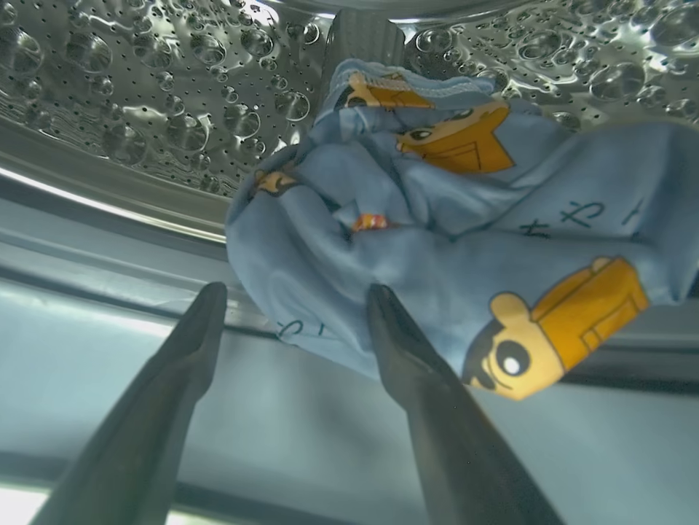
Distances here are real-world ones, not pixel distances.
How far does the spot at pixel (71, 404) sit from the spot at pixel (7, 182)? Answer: My estimate is 7.9 cm.
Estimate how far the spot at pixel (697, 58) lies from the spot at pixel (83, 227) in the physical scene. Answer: Roughly 35.6 cm.
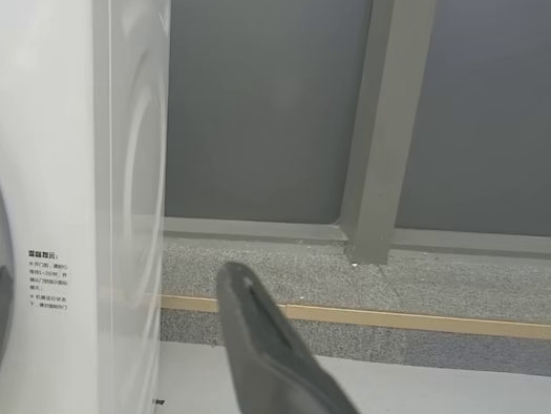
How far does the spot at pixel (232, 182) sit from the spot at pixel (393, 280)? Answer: My estimate is 46.6 cm.
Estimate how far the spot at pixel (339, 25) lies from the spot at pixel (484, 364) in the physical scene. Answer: Roughly 83.4 cm.
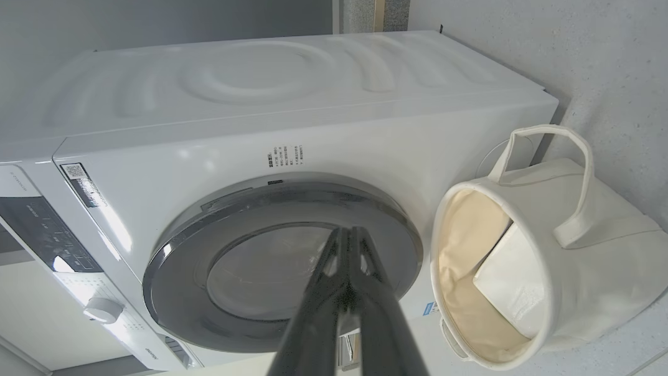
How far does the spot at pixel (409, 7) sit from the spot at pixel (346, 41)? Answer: My estimate is 37.9 cm.
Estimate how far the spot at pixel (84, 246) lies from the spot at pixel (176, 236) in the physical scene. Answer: Roughly 15.5 cm.
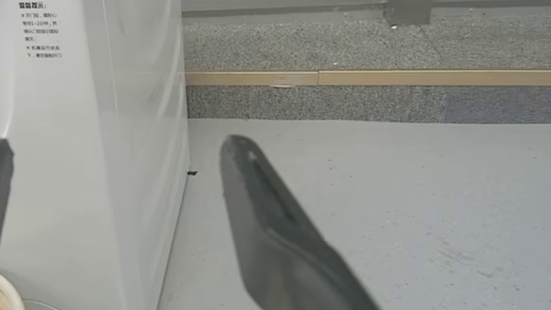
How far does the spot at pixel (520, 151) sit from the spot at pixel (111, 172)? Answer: My estimate is 92.0 cm.
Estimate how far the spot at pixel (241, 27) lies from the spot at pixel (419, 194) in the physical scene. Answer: Roughly 58.9 cm.
